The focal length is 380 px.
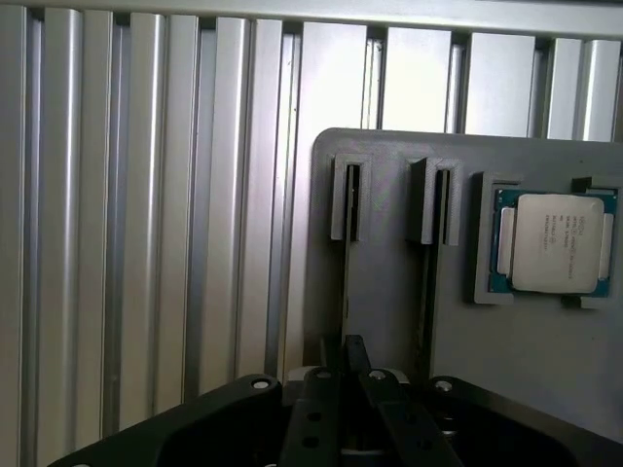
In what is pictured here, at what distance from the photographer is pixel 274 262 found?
0.185 meters

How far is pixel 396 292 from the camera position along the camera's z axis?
17.6cm

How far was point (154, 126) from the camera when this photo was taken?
0.180m

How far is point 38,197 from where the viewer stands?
7.19 inches

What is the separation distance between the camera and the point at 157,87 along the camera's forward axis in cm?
17.9

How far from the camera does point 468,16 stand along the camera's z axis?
0.582 feet

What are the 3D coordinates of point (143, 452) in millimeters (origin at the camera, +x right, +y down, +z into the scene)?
(-32, 42, 73)

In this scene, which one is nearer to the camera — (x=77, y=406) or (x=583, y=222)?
(x=583, y=222)

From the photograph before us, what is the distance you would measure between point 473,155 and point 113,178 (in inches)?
6.67

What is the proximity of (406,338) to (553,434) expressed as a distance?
0.099 m

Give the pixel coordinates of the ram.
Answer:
(348,258)

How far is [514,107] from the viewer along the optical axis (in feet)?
0.588

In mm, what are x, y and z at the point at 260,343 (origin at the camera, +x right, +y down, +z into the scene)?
(-24, 51, 185)

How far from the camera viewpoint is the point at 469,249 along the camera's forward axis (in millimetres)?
175

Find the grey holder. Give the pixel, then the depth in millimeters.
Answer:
[389,311], 177 millimeters

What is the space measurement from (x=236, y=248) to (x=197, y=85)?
80 millimetres

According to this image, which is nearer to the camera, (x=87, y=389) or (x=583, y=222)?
(x=583, y=222)

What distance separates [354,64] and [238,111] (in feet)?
0.192
